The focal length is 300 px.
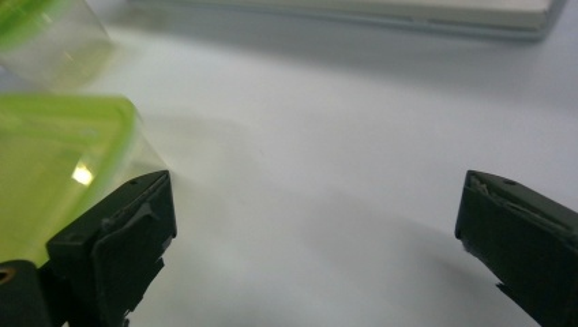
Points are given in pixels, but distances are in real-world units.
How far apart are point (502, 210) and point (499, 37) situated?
0.13 m

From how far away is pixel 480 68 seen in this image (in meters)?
0.15

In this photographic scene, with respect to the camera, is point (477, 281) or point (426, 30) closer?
point (477, 281)

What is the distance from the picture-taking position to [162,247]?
0.265 ft

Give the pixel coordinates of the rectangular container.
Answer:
(55, 164)

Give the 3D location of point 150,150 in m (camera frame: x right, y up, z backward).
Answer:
(-0.092, 0.008, -0.197)

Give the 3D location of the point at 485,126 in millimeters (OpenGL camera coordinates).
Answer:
(90, 17, -134)

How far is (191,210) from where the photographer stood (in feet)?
0.53

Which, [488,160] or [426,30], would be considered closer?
[488,160]

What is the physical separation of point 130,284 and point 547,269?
0.296ft

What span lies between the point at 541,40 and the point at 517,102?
0.137 ft

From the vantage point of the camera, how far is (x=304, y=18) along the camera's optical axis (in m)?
0.22

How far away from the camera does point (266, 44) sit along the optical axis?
21.5cm

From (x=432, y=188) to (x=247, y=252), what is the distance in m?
0.09

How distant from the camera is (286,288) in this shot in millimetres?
125

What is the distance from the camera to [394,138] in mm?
145

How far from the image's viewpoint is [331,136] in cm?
15.7

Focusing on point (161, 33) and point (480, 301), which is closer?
point (480, 301)
